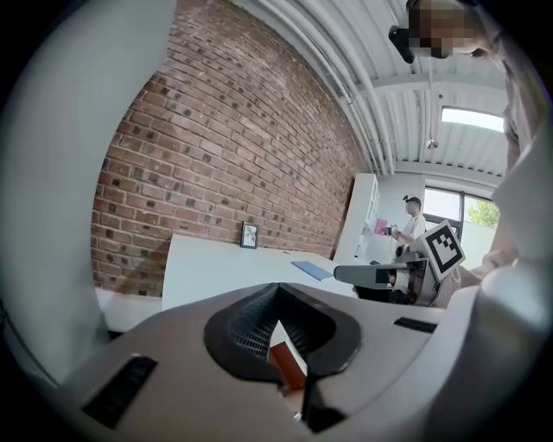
Going by depth from the camera, is pixel <212, 273> the nearer one relative to pixel <271, 179>? Yes
does pixel <371, 243> sit closer to the lens than pixel <334, 243> does No
In this image, which is closer: pixel <304, 149> or pixel <344, 213>? Pixel <304, 149>
What is the distance between the camera and pixel <253, 208>? 81.5 cm
